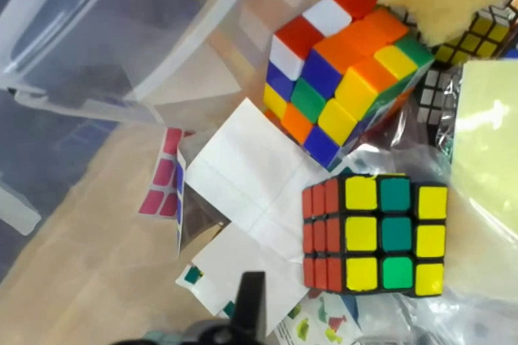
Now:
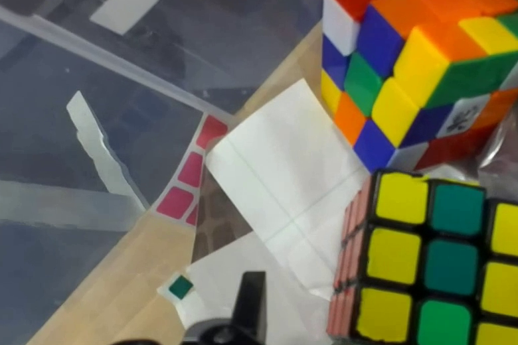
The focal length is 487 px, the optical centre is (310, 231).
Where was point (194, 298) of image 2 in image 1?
[204, 281]
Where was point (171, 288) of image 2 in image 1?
[186, 277]
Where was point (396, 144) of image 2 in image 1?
[340, 144]
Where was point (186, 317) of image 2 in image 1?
[200, 295]
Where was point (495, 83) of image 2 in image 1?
[400, 91]
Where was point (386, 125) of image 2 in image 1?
[330, 130]
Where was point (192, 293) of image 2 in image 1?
[201, 278]
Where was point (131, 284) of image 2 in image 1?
[65, 265]
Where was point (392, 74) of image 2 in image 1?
[333, 96]
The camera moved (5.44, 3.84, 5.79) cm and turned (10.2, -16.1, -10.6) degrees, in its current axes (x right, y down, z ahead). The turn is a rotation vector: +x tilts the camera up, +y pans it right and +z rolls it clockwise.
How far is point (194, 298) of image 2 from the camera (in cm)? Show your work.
In image 1: (204, 281)
Lens distortion: small
With the camera's turn undone = (204, 281) rotated by (-10.2, 16.1, 10.6) degrees = (325, 361)
Shift in x = 325 - 194 = 131 px
Pixels from centre = 325 - 310 = 15 px
Depth = (focal length × move right - pixels from centre × move ahead) / shift = (487 × 5.44 - 15 × 5.79) / 131 = (2649.28 - 86.85) / 131 = 2562.43 / 131 = 19.6 cm
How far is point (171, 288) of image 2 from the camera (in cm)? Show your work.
In image 1: (186, 277)
Lens distortion: small
With the camera's turn undone = (186, 277) rotated by (-10.2, 16.1, 10.6) degrees = (309, 353)
Shift in x = 309 - 171 = 138 px
Pixels from centre = 309 - 310 = -1 px
Depth = (focal length × move right - pixels from centre × move ahead) / shift = (487 × 5.44 - (-1) × 5.79) / 138 = (2649.28 - (-5.79)) / 138 = 2655.07 / 138 = 19.2 cm
